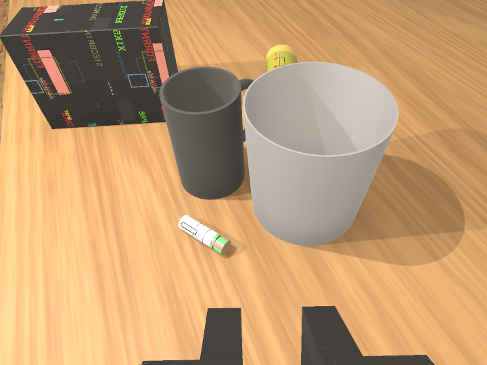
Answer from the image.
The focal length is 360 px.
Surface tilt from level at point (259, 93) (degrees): 88
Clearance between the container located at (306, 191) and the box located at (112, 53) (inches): 5.2
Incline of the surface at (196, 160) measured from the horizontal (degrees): 90
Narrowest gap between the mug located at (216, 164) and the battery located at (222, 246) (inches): 1.1
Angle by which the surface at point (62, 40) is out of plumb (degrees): 0
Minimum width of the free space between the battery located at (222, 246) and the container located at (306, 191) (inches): 1.4
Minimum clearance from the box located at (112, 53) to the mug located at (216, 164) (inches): 2.6
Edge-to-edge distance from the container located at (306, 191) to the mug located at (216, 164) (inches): 0.4
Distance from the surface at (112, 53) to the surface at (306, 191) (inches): 9.9
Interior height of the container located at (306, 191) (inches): 4.5
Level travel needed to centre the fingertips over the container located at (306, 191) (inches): 7.3
